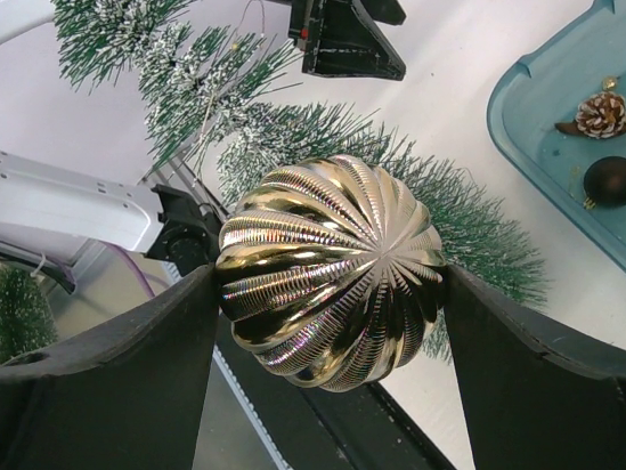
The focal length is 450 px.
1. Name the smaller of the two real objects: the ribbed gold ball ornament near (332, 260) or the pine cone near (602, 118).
The pine cone
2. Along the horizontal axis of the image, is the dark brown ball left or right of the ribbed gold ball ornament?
Right
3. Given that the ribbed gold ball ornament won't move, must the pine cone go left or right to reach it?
Left
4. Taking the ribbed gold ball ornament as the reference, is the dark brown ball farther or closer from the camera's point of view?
Farther
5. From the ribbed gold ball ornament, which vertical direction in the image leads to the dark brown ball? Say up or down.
Up
